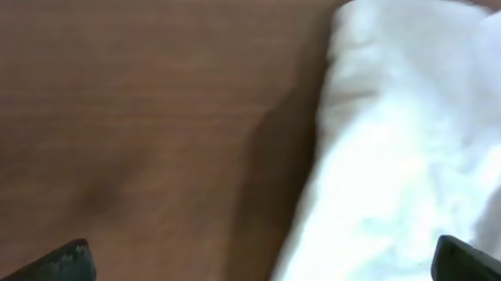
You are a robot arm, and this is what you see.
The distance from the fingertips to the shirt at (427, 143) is 17.1 cm.
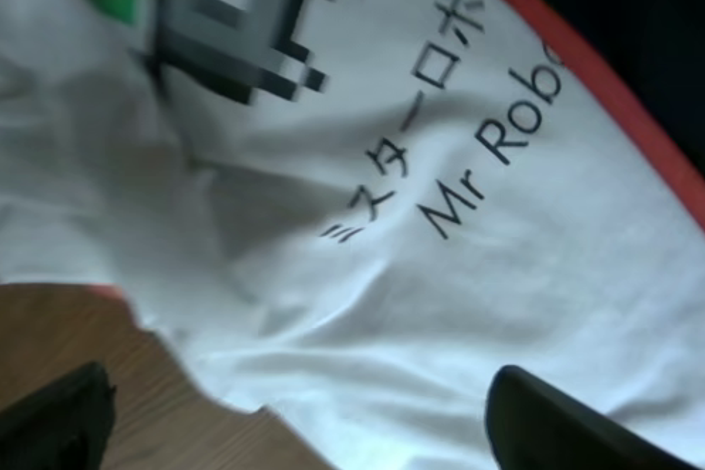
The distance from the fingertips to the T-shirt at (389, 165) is 8.9 cm.
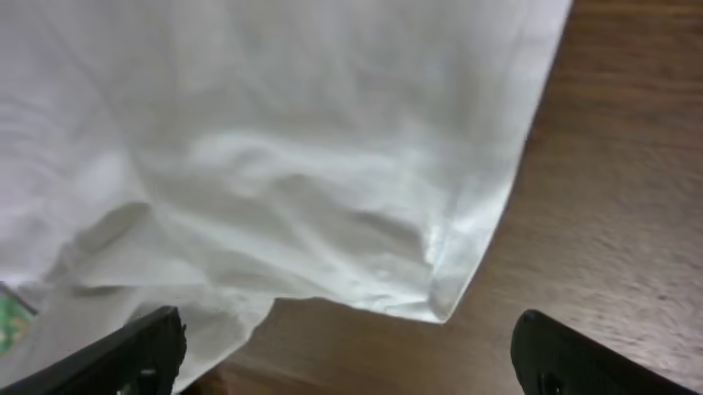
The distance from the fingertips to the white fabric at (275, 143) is 8.0 cm.
